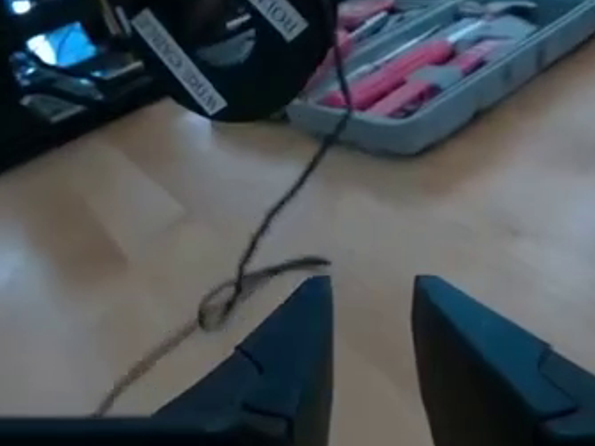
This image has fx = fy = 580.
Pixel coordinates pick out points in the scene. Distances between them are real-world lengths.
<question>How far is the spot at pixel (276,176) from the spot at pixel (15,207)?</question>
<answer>about 0.207 meters</answer>
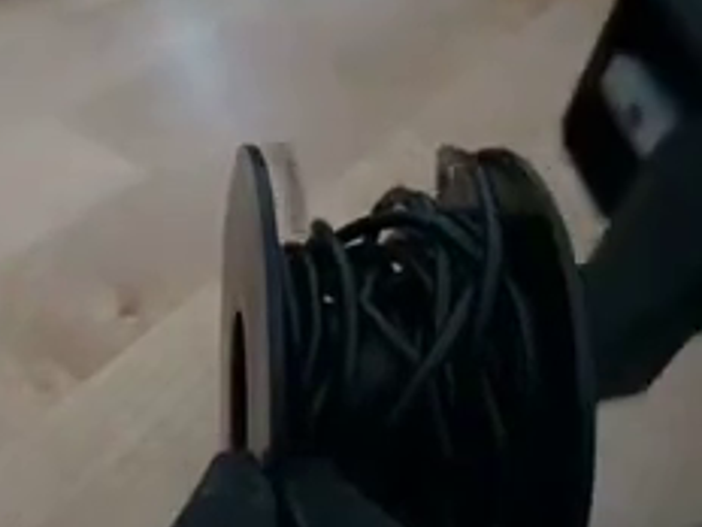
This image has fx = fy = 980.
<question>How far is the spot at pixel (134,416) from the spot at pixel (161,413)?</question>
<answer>about 0.007 meters</answer>
